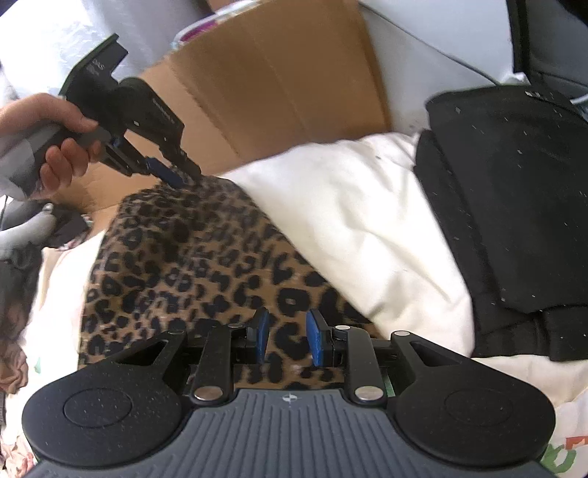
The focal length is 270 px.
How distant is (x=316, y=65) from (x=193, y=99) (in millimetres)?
190

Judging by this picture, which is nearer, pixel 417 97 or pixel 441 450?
pixel 441 450

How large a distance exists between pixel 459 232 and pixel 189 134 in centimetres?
41.2

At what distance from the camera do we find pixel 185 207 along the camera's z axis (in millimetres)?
338

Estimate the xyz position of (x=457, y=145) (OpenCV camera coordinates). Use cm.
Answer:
(14.3, -9.5, 20.0)

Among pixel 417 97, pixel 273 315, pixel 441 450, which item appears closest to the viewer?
pixel 441 450

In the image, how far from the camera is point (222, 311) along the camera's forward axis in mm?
241

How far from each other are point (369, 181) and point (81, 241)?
2.355 feet

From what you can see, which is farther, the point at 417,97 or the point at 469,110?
the point at 417,97

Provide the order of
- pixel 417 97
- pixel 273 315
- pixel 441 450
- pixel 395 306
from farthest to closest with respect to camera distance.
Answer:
pixel 417 97
pixel 273 315
pixel 395 306
pixel 441 450

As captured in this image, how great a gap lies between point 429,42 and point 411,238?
0.789 ft

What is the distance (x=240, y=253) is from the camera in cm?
27.2

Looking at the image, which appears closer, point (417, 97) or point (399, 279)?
point (399, 279)

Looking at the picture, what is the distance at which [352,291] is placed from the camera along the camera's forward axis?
19.3 centimetres

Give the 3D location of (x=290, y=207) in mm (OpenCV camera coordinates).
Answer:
(-6, -46, 274)

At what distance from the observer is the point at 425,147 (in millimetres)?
232

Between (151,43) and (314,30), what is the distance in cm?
29.4

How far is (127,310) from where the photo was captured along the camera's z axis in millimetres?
286

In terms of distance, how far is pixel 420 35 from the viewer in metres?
0.22

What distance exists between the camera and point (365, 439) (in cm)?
4.2

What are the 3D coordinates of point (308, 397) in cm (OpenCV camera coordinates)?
(0.3, 3.2, 5.5)

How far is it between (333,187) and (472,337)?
0.19 metres

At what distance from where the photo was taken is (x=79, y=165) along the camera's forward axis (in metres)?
0.15
